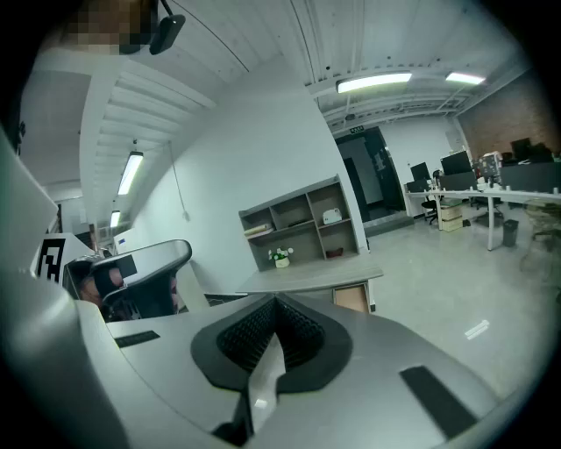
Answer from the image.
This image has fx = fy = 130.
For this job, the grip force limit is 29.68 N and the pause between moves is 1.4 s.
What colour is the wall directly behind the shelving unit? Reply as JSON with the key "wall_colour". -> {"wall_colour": "white"}
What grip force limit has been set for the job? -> The grip force limit is 29.68 N.
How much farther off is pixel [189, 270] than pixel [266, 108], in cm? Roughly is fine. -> 42
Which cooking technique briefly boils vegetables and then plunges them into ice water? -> Blanching
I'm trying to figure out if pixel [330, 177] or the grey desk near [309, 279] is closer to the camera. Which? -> grey desk near [309, 279]
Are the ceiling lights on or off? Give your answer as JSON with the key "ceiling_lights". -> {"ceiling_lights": "on"}
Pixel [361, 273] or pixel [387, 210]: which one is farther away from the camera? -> pixel [387, 210]
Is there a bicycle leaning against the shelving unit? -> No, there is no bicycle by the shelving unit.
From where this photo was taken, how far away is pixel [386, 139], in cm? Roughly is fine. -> 227
